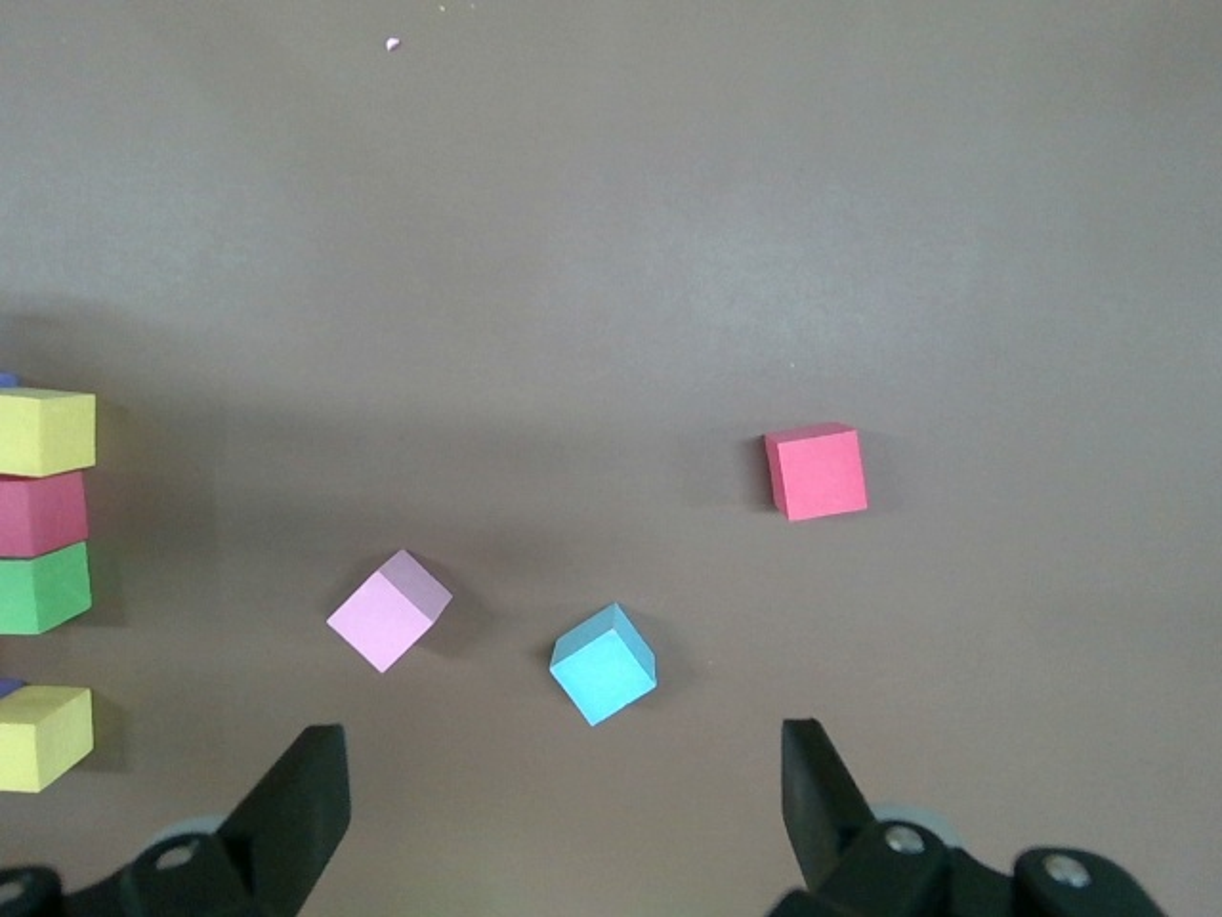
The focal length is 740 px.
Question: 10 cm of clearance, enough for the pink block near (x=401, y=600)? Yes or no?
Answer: Yes.

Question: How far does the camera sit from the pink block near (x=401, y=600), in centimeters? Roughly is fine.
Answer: 56 cm.

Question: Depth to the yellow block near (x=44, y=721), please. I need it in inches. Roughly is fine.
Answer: 23 in.

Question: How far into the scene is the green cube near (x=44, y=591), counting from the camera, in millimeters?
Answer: 580 mm.

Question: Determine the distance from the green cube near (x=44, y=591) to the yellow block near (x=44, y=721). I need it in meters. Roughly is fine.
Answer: 0.11 m.

